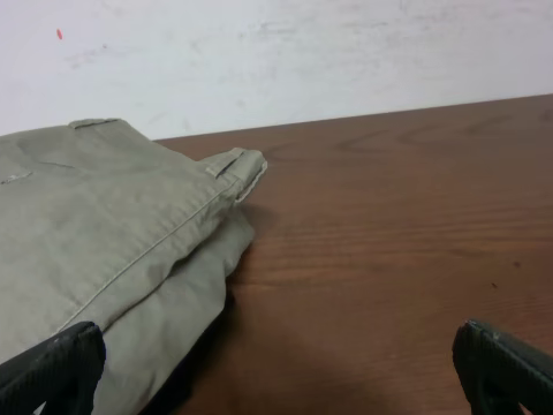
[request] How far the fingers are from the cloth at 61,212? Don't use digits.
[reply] Eighteen centimetres
